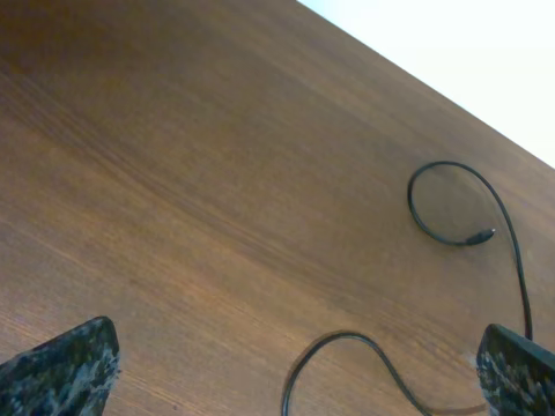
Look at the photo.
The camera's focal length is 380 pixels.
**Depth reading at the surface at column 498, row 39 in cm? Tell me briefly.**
Close to 51.5 centimeters.

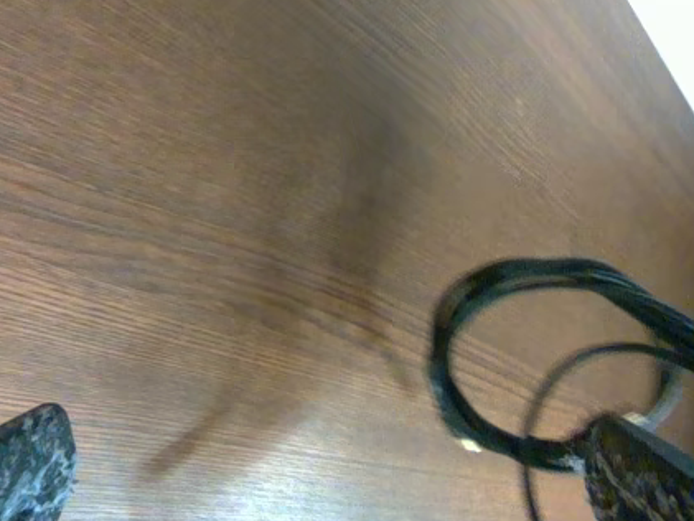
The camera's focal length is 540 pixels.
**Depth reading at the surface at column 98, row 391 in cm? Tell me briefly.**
Close to 23.4 centimeters.

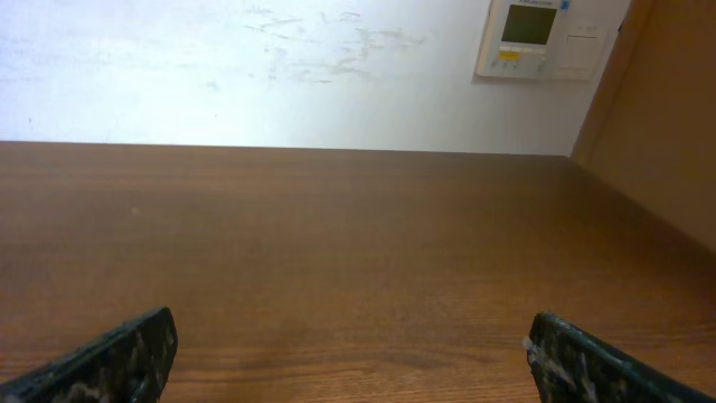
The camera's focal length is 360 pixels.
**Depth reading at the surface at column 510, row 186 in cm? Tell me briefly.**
Close to 57.2 centimeters.

